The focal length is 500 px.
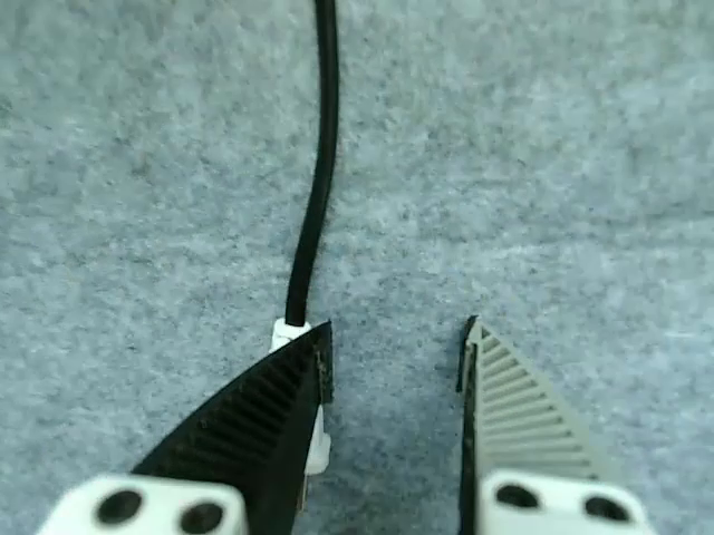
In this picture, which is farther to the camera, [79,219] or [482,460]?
[79,219]

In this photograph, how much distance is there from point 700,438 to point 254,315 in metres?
0.14

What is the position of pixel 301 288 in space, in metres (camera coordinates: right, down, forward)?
(-0.016, 0.005, 0.153)

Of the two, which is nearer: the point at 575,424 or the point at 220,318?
the point at 575,424

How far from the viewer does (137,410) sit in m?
0.18

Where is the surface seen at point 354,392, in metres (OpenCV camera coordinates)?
(0.000, 0.041, 0.168)

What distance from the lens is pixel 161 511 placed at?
70mm

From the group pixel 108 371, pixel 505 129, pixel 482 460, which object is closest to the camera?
pixel 482 460

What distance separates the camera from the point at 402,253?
15.3 cm

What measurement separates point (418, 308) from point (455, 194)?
3.7 cm

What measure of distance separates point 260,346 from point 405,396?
0.166 ft

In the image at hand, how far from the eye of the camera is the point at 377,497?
178 mm

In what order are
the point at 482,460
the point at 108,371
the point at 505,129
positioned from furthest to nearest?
the point at 108,371 > the point at 505,129 > the point at 482,460

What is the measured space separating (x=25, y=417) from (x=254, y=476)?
5.93 inches

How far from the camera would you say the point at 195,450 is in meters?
0.09

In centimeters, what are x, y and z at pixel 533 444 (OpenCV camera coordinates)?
(3.1, 3.0, 8.9)

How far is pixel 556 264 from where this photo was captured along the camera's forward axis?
0.480 ft

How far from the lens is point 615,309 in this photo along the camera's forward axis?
147 millimetres

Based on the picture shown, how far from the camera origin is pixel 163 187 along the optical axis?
0.16 m

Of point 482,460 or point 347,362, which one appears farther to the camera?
point 347,362

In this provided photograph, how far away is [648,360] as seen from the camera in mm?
150

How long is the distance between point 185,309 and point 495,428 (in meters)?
0.11

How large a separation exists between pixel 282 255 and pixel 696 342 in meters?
0.12
